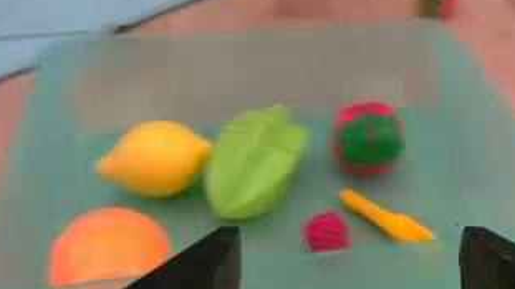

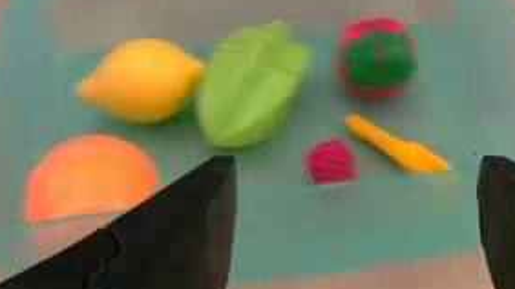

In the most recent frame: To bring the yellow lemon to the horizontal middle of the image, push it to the right.
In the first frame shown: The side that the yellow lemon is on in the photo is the left.
